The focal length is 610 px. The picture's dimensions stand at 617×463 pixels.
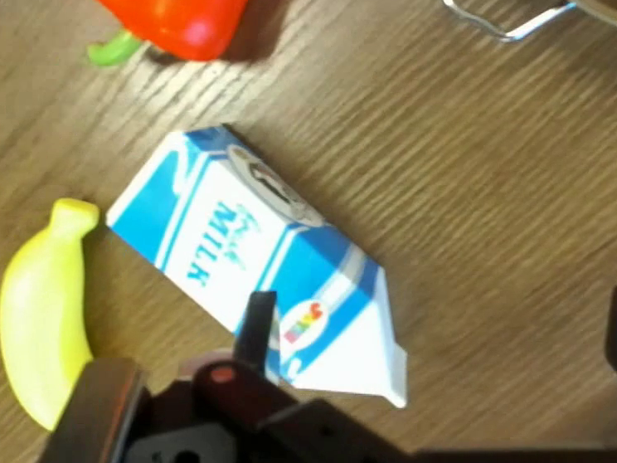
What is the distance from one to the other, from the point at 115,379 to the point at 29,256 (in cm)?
13.5

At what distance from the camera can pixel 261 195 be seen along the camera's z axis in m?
0.183

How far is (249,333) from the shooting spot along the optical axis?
132 millimetres

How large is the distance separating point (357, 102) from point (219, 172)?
0.192ft

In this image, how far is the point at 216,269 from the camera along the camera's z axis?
0.186 metres

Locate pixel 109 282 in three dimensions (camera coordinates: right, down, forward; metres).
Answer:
(-0.079, 0.020, 0.247)

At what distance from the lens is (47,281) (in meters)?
0.229

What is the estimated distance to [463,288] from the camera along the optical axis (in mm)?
217

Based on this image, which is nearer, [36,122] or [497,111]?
[497,111]

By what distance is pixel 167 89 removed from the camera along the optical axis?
22.3 cm

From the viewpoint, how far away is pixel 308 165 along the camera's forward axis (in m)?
0.218

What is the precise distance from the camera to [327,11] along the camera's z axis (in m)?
0.205

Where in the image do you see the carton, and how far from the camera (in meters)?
(271, 265), 0.182 meters

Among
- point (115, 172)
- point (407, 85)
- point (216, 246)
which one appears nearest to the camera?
point (216, 246)

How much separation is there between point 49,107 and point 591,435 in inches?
9.28

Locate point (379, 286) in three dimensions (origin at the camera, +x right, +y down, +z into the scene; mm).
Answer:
(23, 18, 199)

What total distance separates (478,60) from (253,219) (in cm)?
9.1

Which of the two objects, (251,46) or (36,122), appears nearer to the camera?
(251,46)
